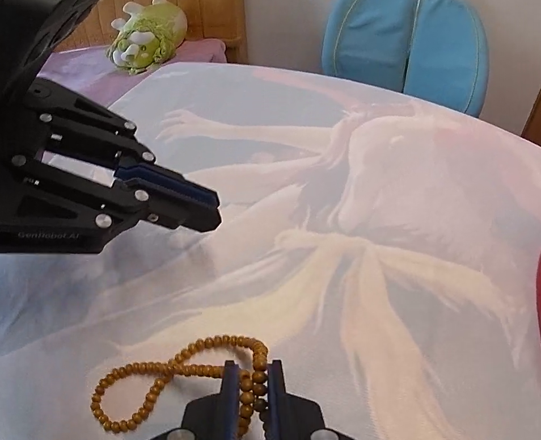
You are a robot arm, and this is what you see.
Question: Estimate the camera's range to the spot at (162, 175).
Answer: roughly 6.9 inches

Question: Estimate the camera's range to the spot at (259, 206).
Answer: roughly 9.6 inches

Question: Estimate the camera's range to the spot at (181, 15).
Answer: roughly 39.4 inches

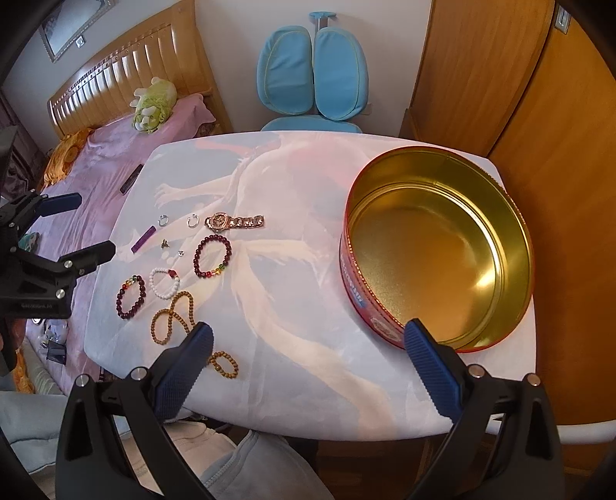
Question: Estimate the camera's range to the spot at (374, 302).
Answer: roughly 7.9 inches

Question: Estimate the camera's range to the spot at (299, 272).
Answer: roughly 11.8 inches

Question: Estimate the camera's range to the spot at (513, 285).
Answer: roughly 9.2 inches

